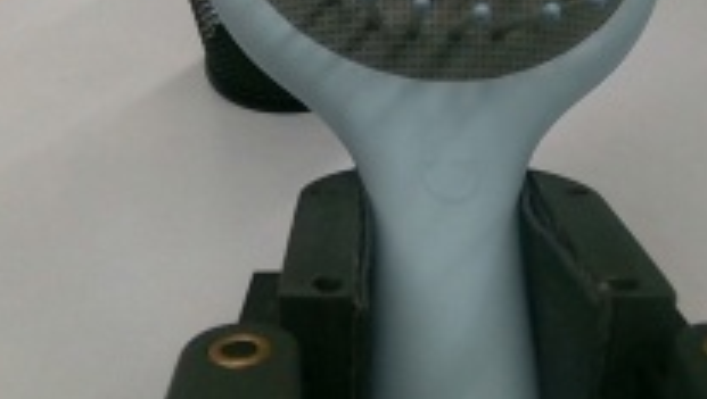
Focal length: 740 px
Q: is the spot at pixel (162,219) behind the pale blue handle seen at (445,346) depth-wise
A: yes
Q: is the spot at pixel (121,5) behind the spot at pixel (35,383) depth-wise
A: yes
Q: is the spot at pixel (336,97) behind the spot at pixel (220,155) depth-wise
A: no
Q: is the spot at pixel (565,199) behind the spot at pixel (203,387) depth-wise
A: yes
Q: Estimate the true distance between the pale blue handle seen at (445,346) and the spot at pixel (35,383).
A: 153 mm
